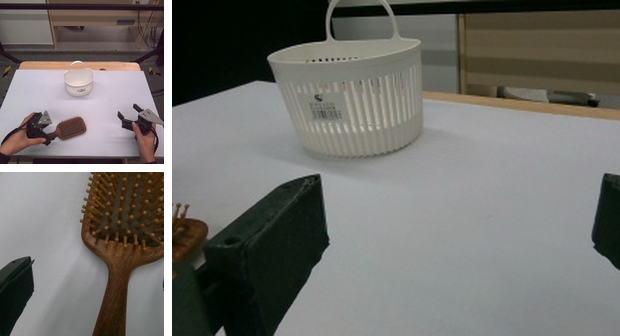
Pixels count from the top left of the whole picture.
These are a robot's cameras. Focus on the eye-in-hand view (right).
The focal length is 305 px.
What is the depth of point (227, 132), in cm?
41.1
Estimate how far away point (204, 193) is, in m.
0.28
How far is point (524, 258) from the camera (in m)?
0.19
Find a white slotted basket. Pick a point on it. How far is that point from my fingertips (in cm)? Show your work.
Where the fingertips would meet: pixel (456, 185), depth ≈ 11.2 cm
White slotted basket: pixel (353, 105), depth ≈ 28.6 cm
Ahead = object depth − fingertip depth = 28.6 − 11.2 = 17.4 cm
Right of the fingertips ≈ -8.4 cm
Down from the fingertips ≈ -6.5 cm
Straight-line distance = √(ahead² + right² + down²) = √(17.4² + (-8.4)² + (-6.5)²) = 20.4 cm
